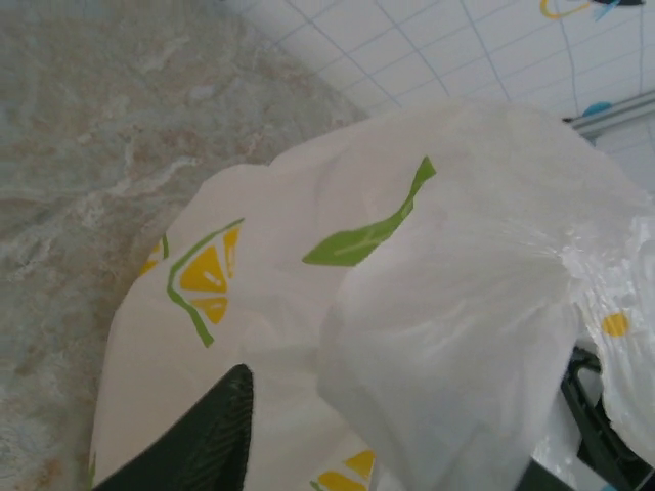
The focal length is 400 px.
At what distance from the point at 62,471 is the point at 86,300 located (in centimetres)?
9.7

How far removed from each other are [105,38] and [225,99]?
114 mm

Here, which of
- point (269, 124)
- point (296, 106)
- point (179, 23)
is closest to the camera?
point (179, 23)

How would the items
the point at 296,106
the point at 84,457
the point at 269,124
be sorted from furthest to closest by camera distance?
the point at 296,106
the point at 269,124
the point at 84,457

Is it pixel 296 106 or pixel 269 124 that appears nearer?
pixel 269 124

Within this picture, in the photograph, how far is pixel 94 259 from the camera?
263 mm

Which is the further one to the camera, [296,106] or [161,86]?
[296,106]

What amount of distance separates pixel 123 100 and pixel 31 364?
7.74 inches

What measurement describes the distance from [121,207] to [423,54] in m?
0.46

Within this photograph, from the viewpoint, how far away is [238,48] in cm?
42.8

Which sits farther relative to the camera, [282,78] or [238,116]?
[282,78]

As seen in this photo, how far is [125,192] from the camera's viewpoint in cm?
29.0

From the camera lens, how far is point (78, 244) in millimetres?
257

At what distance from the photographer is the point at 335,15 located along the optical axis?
481mm

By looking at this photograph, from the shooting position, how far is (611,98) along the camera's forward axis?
2.298 feet

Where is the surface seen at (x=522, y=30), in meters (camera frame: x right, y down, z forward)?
(0.261, -0.289, 0.528)

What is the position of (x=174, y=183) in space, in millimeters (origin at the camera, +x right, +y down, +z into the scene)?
(-123, -52, 325)

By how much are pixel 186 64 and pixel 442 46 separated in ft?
1.17

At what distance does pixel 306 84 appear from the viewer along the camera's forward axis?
0.52 metres

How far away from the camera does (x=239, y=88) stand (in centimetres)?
41.6

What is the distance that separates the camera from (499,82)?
24.79 inches

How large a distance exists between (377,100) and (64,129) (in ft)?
1.60

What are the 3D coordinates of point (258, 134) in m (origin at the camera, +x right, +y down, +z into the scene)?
(-0.071, -0.119, 0.422)
